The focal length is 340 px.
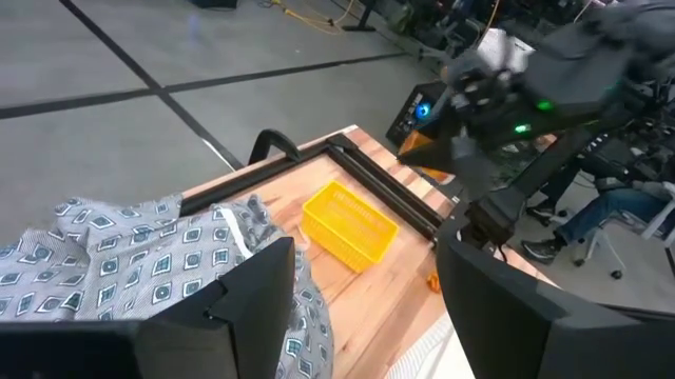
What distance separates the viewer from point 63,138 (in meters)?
1.566

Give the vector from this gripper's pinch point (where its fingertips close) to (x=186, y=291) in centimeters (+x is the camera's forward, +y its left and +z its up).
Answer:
(22.2, 16.0, -7.7)

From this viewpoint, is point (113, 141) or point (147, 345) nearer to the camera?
point (147, 345)

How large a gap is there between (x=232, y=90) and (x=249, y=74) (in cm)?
34.0

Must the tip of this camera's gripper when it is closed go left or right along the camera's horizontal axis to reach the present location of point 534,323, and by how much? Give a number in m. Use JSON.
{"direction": "right", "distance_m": 0.026}

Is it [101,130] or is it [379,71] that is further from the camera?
[379,71]

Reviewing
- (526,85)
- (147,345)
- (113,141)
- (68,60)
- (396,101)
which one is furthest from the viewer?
(396,101)

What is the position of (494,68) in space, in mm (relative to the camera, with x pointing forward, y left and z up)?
(308, -140, 113)

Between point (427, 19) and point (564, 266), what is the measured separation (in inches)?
159.25

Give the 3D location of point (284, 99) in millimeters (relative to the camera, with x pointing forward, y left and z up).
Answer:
(2669, 433, 733)

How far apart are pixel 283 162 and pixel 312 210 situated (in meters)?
0.144

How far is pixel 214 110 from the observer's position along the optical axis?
7.229ft

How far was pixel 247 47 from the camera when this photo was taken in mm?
3051

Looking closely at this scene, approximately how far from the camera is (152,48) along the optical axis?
239.2 centimetres

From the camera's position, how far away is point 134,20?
256.1 cm

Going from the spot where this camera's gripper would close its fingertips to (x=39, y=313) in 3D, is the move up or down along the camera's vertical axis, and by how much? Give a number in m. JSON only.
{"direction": "down", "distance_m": 0.092}

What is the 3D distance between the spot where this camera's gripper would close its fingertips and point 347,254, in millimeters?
455

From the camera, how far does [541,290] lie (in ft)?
0.229

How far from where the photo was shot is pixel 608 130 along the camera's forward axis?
0.522m

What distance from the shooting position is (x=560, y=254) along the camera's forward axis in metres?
2.589

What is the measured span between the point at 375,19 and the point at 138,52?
4095 millimetres

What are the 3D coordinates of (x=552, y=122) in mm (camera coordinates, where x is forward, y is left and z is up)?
(325, -204, 68)

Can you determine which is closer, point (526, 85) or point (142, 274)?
point (526, 85)

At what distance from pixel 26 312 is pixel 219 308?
384mm

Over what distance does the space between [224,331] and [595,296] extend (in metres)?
3.037

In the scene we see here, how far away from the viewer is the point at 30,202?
4.266ft

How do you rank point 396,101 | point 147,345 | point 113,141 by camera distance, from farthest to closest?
point 396,101 > point 113,141 > point 147,345
